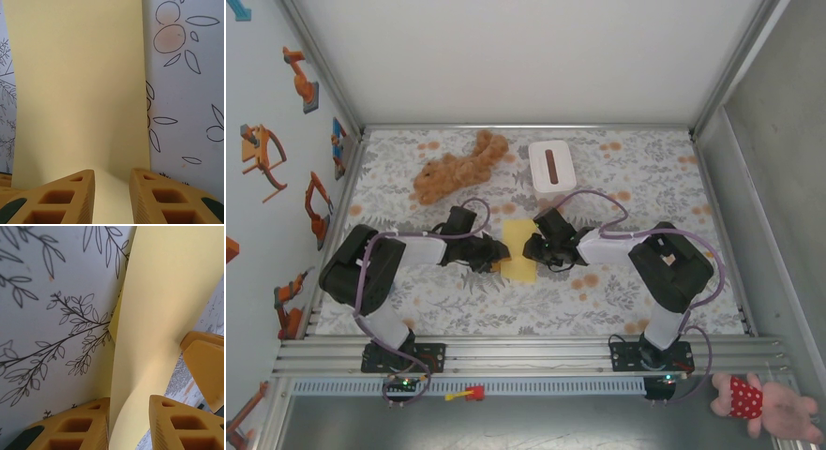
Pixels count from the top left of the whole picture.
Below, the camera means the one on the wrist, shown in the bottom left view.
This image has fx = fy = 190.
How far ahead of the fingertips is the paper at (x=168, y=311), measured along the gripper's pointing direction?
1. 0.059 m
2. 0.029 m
2
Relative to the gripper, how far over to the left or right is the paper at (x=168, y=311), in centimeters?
right: 2.0 cm
